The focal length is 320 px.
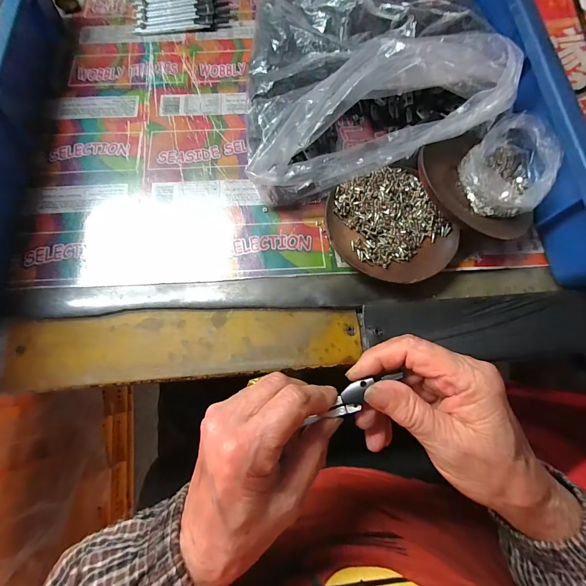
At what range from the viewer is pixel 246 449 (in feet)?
0.54

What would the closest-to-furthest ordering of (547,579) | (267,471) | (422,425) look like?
(267,471), (422,425), (547,579)

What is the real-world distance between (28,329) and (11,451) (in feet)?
0.95

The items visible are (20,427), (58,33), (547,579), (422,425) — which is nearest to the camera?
(422,425)

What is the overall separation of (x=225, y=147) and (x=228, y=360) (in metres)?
0.21

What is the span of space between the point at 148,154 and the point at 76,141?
3.06 inches

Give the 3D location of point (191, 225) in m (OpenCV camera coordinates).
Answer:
(-0.096, -0.065, 0.288)

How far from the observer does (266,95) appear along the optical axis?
1.002ft

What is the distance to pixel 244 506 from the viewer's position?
16.6 centimetres

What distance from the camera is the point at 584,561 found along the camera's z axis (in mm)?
196

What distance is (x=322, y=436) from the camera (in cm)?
20.2

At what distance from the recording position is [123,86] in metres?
0.32

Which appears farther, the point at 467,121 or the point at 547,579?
the point at 467,121

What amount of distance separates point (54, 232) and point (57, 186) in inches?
1.88

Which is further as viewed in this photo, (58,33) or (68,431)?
(68,431)

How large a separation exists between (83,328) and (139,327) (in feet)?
0.15

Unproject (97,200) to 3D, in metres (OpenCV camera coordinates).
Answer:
(-0.189, -0.090, 0.289)

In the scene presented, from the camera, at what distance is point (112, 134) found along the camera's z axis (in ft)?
1.01

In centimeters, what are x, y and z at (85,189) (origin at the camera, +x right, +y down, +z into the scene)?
(-20.3, -10.2, 29.2)

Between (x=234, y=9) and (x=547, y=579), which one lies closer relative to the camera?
(x=547, y=579)

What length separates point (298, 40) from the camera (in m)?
0.32

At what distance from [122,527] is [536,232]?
1.310ft

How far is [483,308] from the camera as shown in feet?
0.90
